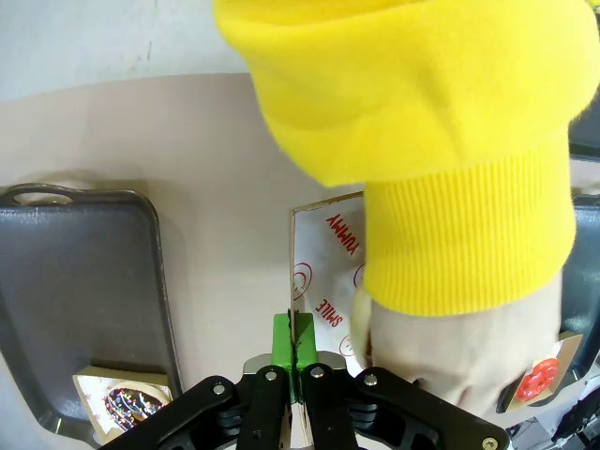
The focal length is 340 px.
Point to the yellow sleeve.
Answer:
[422,142]

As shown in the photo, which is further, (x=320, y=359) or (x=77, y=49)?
(x=77, y=49)

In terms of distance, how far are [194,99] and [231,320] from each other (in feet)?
0.761

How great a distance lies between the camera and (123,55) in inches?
38.08

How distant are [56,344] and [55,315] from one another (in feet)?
0.162

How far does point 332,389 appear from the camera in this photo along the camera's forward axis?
0.092 meters

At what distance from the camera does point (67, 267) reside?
31.6cm

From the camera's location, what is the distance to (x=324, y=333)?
6.18 inches

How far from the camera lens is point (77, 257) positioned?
1.031ft

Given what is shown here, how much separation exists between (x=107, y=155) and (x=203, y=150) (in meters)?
0.100

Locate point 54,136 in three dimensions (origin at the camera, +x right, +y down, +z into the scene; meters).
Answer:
(-0.252, -0.096, 0.276)

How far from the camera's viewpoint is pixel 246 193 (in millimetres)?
319

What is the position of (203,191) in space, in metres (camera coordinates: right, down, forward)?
(-0.091, -0.036, 0.314)

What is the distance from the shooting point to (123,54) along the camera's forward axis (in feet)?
3.170

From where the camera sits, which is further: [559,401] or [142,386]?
[559,401]

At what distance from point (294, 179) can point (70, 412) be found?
486 mm

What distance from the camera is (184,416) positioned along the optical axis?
0.081 metres

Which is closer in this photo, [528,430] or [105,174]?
[105,174]
